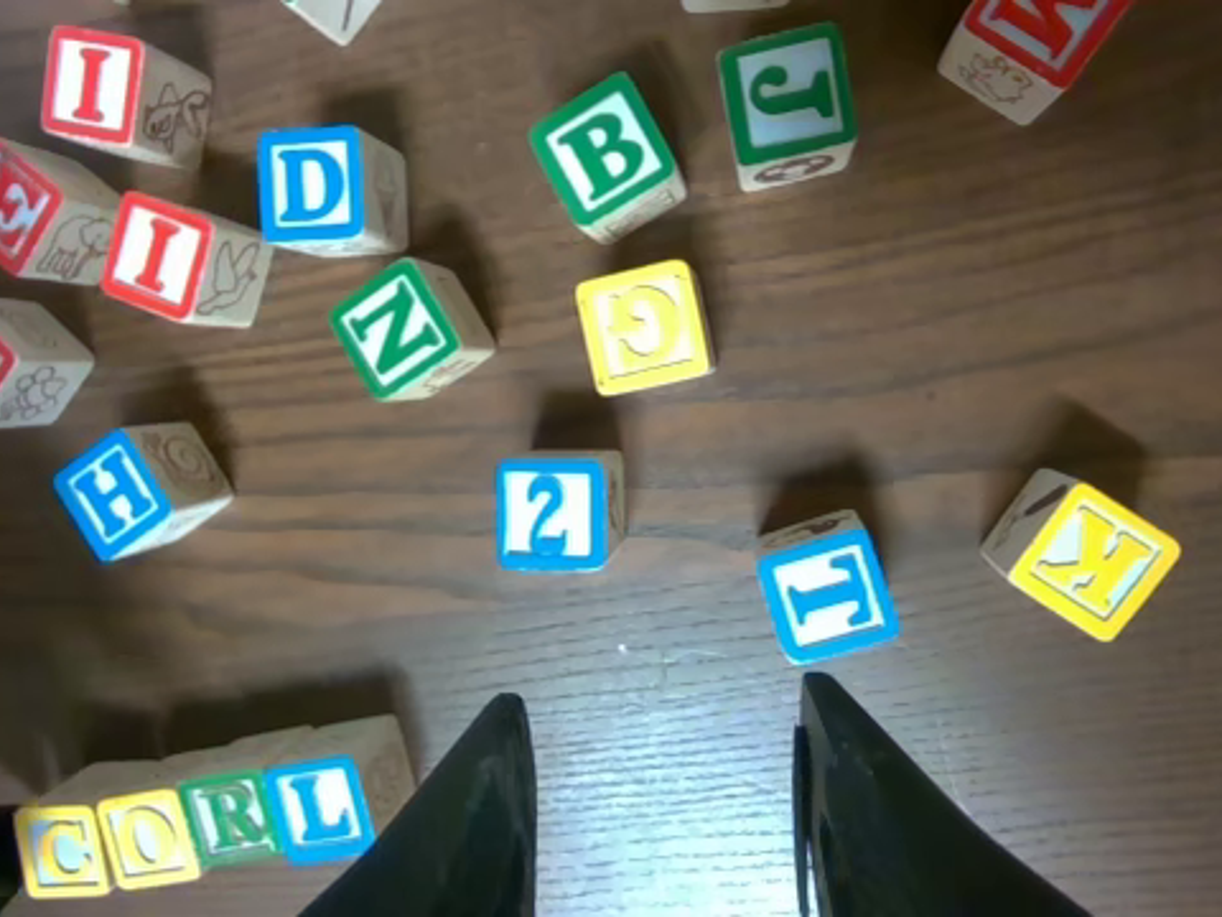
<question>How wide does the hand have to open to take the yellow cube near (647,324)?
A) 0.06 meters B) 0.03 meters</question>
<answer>B)</answer>
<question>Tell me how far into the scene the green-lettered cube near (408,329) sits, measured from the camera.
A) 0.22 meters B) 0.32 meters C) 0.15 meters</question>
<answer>A)</answer>
